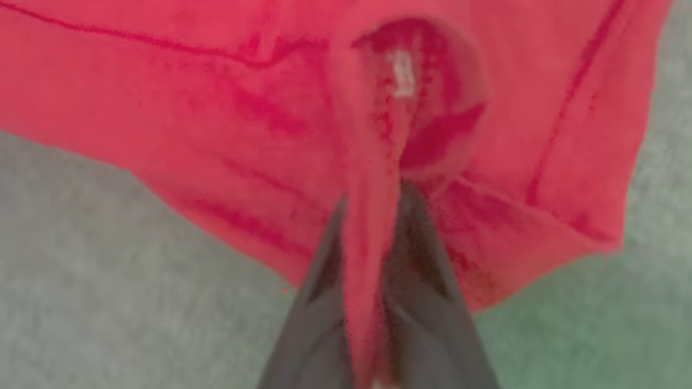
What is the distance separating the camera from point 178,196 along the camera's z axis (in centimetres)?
13.7

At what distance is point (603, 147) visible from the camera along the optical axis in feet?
0.410

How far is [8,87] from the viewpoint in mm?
144

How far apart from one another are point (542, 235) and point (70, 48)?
0.377 ft

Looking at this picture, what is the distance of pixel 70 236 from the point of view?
14.3 cm

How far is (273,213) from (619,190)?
73 millimetres

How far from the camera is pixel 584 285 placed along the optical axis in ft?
0.438

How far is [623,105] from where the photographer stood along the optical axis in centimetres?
12.6

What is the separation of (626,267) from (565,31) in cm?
5.3

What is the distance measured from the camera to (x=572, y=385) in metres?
0.131

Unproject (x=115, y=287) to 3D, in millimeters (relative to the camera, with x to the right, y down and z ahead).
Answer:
(-51, 20, 141)

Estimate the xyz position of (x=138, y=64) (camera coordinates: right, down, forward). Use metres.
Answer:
(-0.048, -0.030, 0.140)

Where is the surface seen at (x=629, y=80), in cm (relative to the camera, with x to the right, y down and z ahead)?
(6.1, -2.4, 12.6)

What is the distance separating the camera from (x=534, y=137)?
0.408ft

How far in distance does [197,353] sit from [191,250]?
0.022 metres

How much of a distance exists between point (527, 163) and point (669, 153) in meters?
0.039

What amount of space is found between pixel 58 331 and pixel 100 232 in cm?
2.3

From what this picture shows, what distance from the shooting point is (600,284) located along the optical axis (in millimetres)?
133
